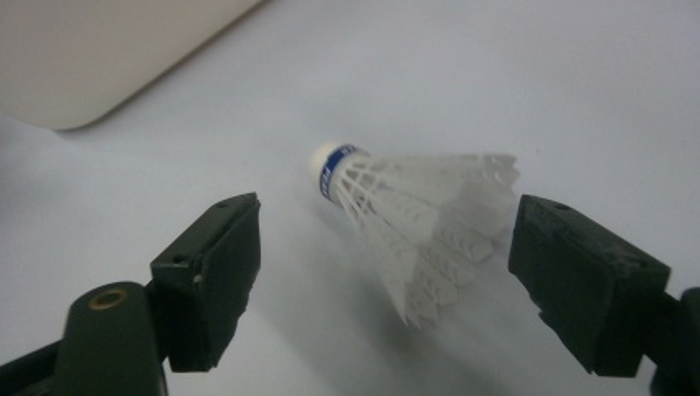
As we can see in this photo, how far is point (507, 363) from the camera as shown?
132 millimetres

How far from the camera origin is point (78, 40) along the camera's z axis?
0.163m

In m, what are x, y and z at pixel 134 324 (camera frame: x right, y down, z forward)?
(-0.034, 0.020, 0.056)

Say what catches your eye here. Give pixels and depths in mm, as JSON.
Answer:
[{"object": "shuttlecock", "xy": [413, 226], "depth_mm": 101}]

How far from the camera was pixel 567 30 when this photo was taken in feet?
0.652

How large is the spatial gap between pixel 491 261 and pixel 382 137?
7.8 cm

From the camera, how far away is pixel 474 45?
0.659 feet

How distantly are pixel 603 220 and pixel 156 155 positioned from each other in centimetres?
21.6

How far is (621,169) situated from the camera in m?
0.160

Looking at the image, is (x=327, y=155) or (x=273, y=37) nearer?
(x=327, y=155)

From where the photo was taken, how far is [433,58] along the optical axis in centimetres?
20.0

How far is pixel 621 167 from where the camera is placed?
160mm

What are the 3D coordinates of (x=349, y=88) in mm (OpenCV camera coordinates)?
(0, -60, 196)

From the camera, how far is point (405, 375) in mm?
133

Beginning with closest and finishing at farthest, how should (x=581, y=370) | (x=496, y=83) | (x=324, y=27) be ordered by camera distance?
(x=581, y=370)
(x=496, y=83)
(x=324, y=27)

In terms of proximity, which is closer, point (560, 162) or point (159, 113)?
point (560, 162)

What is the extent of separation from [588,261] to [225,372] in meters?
0.131

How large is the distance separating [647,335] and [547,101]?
14.4 centimetres
